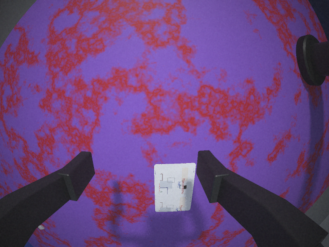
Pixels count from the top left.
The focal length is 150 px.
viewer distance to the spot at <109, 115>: 17.0 centimetres.
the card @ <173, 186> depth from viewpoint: 19.4 centimetres.
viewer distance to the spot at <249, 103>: 17.5 centimetres.
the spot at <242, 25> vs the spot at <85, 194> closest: The spot at <242, 25>.
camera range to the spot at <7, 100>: 15.2 centimetres.
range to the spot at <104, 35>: 14.8 centimetres.
